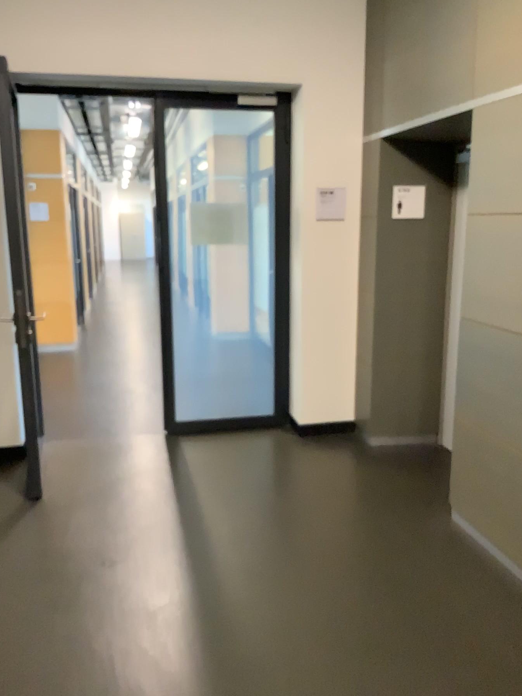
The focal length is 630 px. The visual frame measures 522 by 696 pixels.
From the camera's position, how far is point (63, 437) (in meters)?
4.56

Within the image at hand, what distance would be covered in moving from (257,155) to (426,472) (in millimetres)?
2469

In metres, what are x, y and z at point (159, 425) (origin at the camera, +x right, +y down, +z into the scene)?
(-0.80, 0.61, 4.91)

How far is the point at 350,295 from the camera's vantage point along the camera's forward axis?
4478mm

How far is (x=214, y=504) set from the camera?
3.55 m

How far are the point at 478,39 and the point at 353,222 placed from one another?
1.66 meters

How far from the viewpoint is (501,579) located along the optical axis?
2.82 metres

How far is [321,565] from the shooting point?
9.56 ft

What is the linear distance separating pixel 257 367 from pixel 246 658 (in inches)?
105

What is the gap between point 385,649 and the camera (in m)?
2.36

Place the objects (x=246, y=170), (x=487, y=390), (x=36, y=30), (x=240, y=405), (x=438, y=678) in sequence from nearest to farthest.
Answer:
(x=438, y=678), (x=487, y=390), (x=36, y=30), (x=246, y=170), (x=240, y=405)

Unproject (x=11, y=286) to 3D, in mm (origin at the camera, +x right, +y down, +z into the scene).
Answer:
(-1597, -393, 4001)

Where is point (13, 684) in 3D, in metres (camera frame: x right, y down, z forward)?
(-0.86, 1.17, 2.19)

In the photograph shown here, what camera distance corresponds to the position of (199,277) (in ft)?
15.0

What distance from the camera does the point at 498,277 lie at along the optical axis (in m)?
2.81

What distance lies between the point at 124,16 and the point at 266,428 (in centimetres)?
299

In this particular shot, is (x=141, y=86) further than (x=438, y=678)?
Yes

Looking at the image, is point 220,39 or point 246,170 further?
point 246,170

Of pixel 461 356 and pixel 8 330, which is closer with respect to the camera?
pixel 461 356

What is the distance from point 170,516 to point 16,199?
7.23ft

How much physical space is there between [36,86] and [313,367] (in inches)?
102

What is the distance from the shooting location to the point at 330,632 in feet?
8.06

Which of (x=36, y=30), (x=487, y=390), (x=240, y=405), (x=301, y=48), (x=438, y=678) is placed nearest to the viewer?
(x=438, y=678)
